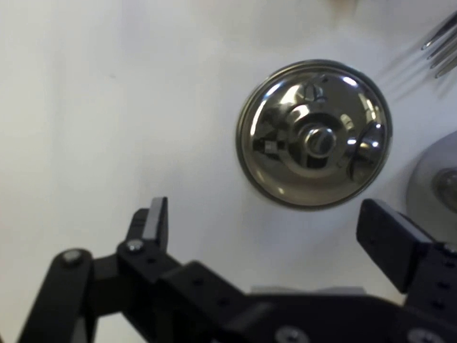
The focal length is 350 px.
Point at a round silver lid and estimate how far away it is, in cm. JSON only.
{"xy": [315, 133], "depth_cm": 21.4}
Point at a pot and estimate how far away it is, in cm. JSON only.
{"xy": [448, 190], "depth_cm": 18.8}
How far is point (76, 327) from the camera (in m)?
0.081
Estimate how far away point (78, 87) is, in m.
0.227
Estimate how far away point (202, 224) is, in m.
0.241
